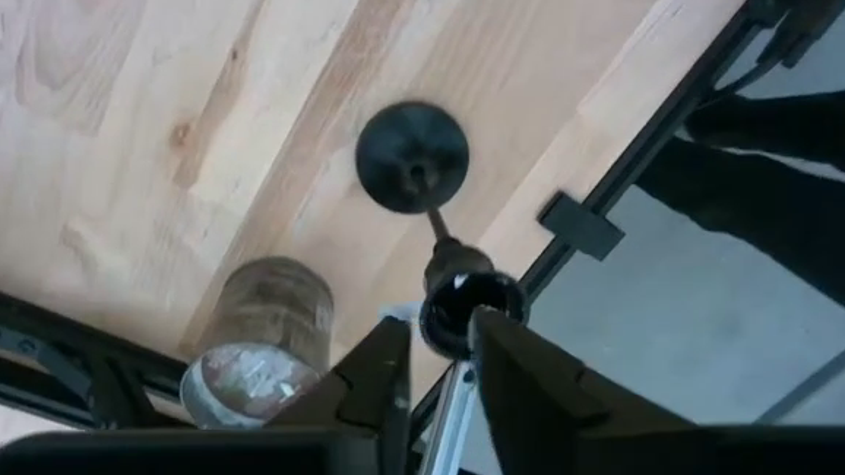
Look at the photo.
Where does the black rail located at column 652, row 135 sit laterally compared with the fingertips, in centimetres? right by 14.9 cm
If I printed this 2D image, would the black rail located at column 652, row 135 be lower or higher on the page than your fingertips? higher
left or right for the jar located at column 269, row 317 left
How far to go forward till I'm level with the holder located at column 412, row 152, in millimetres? about 187 mm
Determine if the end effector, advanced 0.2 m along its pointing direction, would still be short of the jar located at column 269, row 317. nope
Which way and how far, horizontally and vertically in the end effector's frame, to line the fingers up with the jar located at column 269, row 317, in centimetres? left by 7.8 cm, down by 7.2 cm
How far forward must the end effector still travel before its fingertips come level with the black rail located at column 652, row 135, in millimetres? about 198 mm
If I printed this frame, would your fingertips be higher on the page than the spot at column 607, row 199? nope
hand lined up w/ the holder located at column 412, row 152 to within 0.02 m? yep
